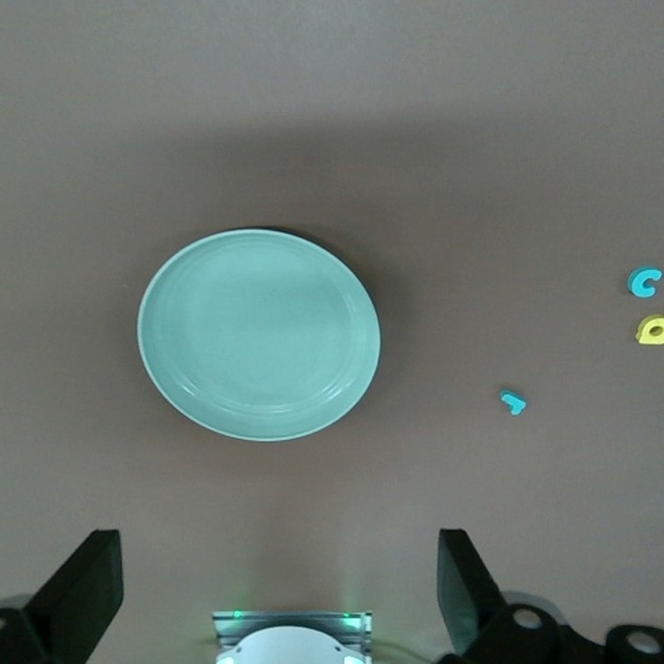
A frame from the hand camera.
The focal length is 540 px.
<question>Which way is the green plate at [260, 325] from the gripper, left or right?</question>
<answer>Left</answer>
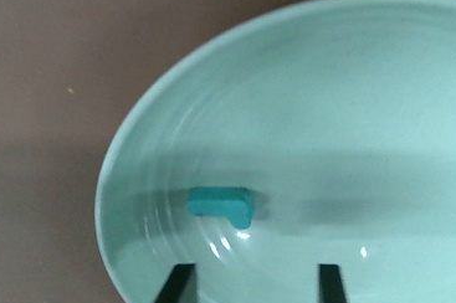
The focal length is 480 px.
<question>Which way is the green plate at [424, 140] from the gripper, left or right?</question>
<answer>Right</answer>
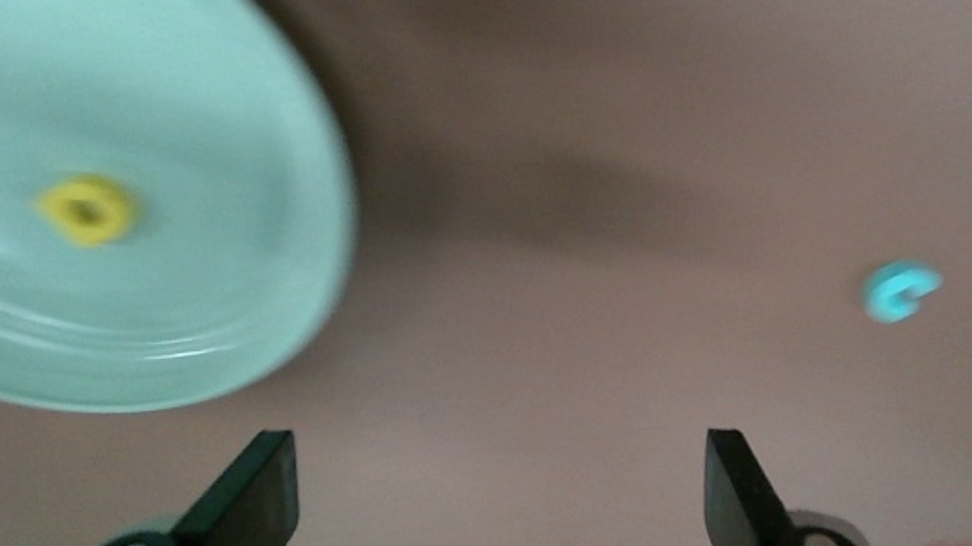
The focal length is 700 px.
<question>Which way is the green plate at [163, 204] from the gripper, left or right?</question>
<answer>Left</answer>
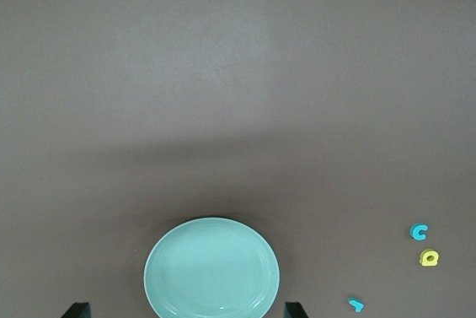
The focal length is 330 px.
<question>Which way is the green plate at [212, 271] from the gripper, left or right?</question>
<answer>Right</answer>
